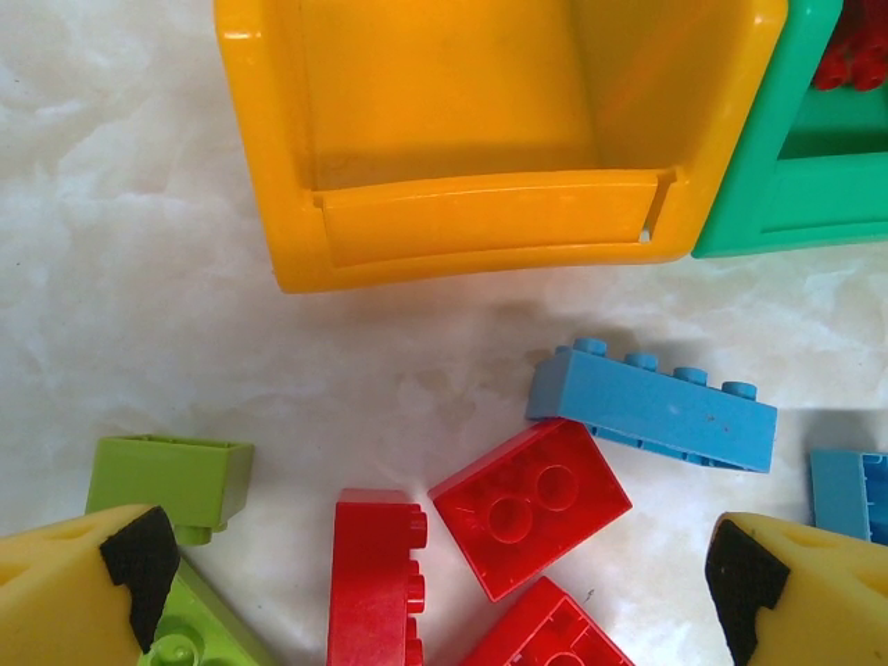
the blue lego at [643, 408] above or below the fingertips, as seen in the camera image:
above
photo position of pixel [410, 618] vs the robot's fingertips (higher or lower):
lower
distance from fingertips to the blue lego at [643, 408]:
8.1 centimeters
